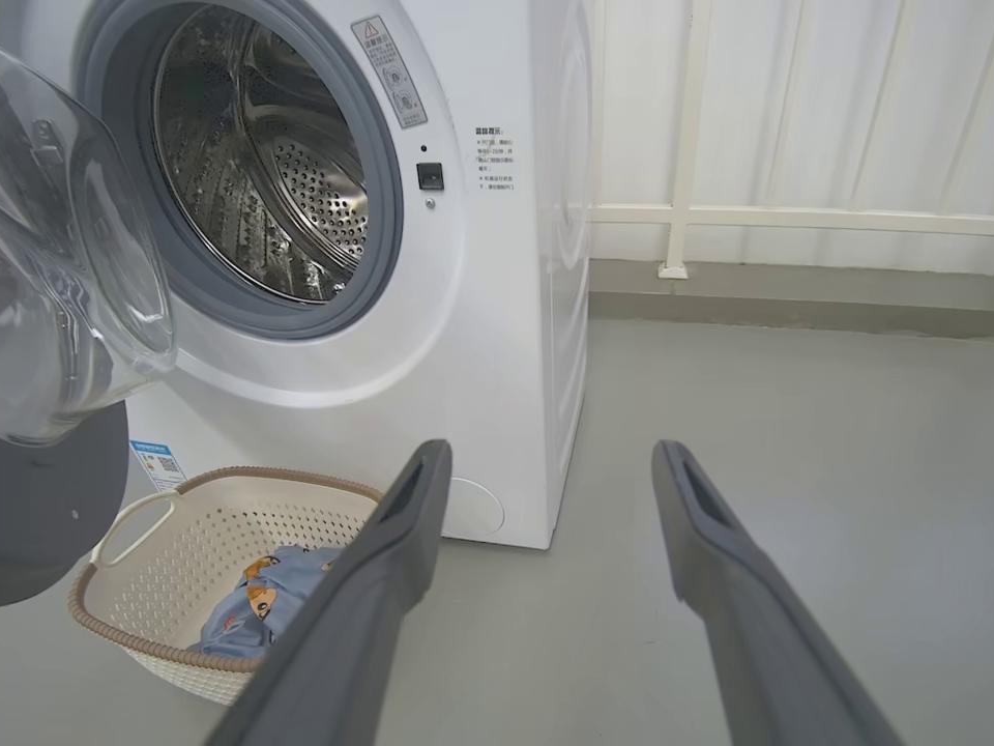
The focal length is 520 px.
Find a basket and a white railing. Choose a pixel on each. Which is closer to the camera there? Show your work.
Basket: at (146, 594), depth ≈ 53.8 cm
White railing: at (680, 213), depth ≈ 116.9 cm
Depths: 53.8 < 116.9
Answer: basket
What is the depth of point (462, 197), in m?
0.428
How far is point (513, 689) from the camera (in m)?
0.496
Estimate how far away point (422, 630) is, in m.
0.556
